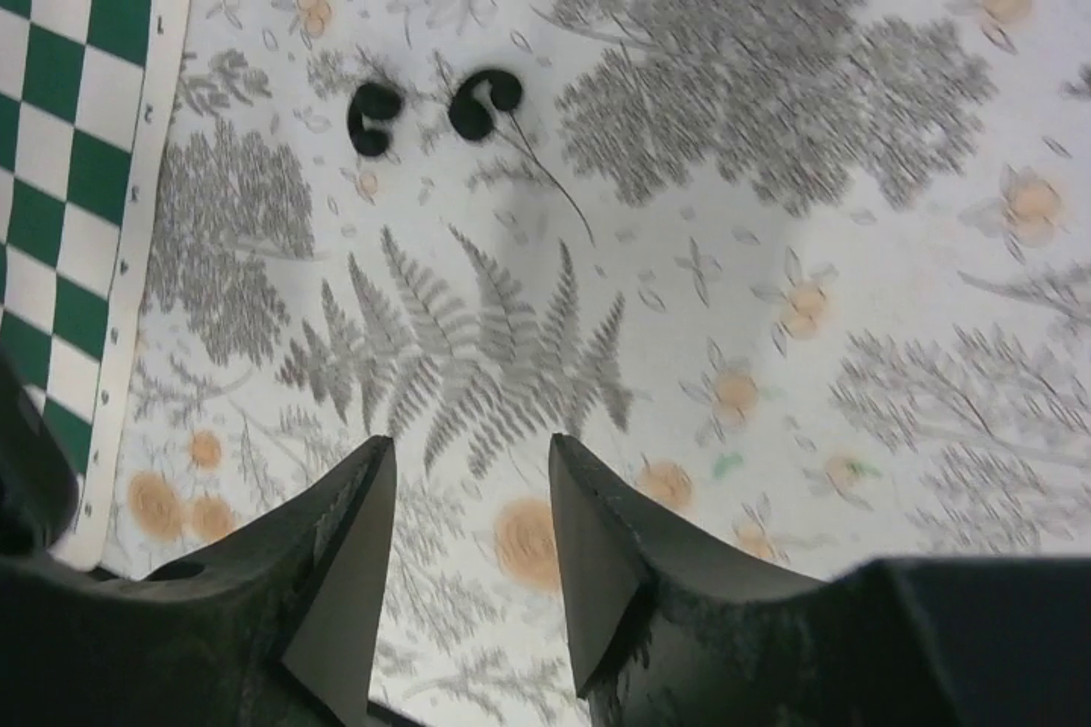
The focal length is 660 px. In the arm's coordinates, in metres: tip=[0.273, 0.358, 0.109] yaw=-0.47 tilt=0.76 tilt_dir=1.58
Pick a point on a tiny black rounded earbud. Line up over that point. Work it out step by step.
Tiny black rounded earbud: at (470, 114)
Going straight down, the gripper lands at: (585, 366)
Error right in the picture ≈ -0.040 m
Error up in the picture ≈ 0.088 m
Picture right, in the arm's axes = (cos(yaw), sin(yaw)) = (cos(-0.47), sin(-0.47)) = (0.892, -0.453)
Picture up, in the arm's axes = (-sin(yaw), cos(yaw)) = (0.453, 0.892)
Move = error right × picture right + error up × picture up = -0.040 × (0.892, -0.453) + 0.088 × (0.453, 0.892) = (0.004, 0.097) m
New position = tip + move = (0.273, 0.358) + (0.004, 0.097) = (0.277, 0.455) m
Length of the move = √(0.004² + 0.097²) = 0.097 m
Lined up already (within 0.02 m)? 0.097 ≥ 0.02, so no
